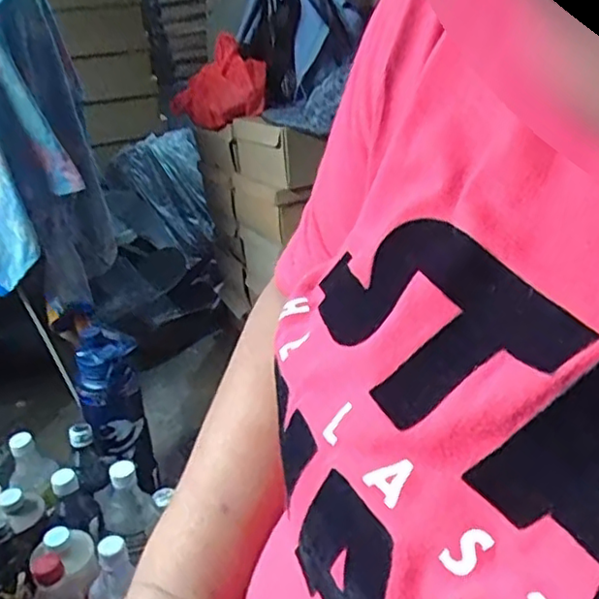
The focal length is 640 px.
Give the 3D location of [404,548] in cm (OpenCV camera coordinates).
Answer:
(2.6, 6.1, 15.6)

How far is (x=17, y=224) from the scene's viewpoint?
0.89 meters

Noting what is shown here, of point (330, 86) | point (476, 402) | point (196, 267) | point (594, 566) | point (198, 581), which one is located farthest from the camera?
point (196, 267)

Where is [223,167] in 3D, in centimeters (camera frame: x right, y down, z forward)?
(-14.4, -25.1, 121.2)

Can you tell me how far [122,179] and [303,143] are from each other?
2.393 ft

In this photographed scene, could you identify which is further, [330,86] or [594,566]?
[330,86]

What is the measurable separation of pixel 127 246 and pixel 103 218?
0.41 metres

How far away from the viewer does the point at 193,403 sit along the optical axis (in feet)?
4.01

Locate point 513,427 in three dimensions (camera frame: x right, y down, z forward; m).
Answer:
(0.050, 0.030, 0.148)

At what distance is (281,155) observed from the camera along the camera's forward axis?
1.06 meters

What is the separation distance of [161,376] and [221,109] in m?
0.54

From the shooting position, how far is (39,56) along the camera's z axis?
2.826 feet

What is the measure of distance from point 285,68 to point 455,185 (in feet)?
3.40

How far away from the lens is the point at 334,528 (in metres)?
0.18

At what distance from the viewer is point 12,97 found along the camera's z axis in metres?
0.85

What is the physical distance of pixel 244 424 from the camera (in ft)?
1.05

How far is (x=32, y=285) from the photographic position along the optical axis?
40.86 inches

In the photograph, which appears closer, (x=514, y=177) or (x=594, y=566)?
(x=594, y=566)

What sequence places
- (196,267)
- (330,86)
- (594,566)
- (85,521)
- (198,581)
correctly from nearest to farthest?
(594,566)
(198,581)
(85,521)
(330,86)
(196,267)

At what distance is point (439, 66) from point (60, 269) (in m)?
0.90

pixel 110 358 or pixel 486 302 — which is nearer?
pixel 486 302

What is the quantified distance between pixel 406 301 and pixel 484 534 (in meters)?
0.07

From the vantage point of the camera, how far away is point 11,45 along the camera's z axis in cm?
80.2
